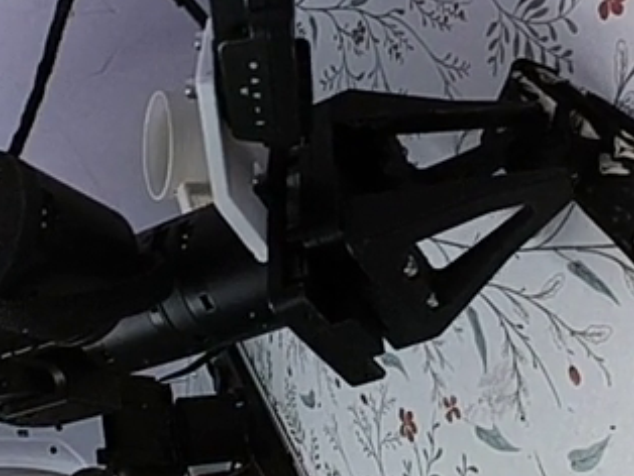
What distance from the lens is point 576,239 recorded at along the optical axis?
0.842ft

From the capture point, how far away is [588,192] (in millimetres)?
240

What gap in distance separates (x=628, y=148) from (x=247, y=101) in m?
0.130

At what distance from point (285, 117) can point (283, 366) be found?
37.5 centimetres

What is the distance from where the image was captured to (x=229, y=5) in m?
0.176

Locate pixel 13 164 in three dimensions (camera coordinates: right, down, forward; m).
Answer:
(-0.102, -0.022, 0.215)

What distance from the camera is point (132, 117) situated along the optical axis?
666mm

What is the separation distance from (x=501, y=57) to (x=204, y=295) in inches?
6.53

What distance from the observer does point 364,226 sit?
21.4 cm

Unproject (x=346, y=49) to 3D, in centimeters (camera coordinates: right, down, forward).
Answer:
(1.8, -12.3, 43.7)

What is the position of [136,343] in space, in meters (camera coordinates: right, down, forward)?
(-0.073, 0.043, 0.270)

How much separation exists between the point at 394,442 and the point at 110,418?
0.253 metres

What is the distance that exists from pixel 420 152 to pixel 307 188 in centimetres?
13.6

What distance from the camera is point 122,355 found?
278 mm

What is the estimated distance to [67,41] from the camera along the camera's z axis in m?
0.604

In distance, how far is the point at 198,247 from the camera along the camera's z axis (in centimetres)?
25.3

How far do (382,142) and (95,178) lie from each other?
496mm

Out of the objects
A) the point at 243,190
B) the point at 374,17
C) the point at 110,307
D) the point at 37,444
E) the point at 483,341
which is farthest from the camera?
the point at 37,444

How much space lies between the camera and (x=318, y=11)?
1.570 feet

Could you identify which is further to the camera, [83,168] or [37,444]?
[83,168]

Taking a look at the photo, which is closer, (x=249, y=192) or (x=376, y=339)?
(x=249, y=192)

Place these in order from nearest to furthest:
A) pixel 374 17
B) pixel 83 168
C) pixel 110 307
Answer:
1. pixel 110 307
2. pixel 374 17
3. pixel 83 168

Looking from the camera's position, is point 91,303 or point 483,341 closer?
point 91,303
